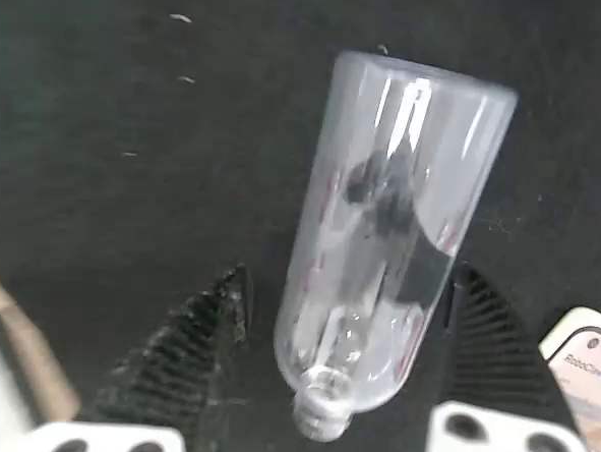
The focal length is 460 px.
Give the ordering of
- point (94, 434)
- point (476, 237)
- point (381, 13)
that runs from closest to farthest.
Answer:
point (94, 434) → point (381, 13) → point (476, 237)

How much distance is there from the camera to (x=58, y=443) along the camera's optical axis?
0.075 m

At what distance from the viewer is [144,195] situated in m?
0.127

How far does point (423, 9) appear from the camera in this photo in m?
0.119

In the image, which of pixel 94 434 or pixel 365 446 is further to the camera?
pixel 365 446

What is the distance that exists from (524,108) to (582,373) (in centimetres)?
12.0

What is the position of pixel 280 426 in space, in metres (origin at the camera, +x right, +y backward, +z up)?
(-0.008, -0.174, -0.075)

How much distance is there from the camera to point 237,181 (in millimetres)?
130

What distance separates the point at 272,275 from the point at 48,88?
7.8 cm

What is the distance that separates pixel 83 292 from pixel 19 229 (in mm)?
25

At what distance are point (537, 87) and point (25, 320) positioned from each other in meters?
0.164

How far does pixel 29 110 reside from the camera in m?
0.113

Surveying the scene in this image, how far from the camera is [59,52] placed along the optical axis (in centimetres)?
10.9

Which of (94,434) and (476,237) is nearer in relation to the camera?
(94,434)

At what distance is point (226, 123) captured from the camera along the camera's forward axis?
0.122m

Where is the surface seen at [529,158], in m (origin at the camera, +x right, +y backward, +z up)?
(0.071, -0.143, 0.021)

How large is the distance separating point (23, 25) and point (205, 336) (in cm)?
8.2

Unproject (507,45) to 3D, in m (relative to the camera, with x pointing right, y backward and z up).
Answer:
(0.057, -0.127, 0.050)

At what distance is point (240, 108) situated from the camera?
0.398 ft

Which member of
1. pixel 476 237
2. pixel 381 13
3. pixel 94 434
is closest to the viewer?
pixel 94 434

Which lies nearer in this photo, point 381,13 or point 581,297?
point 381,13

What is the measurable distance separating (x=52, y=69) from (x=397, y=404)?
0.159 metres

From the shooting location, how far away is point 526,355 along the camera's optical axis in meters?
0.093
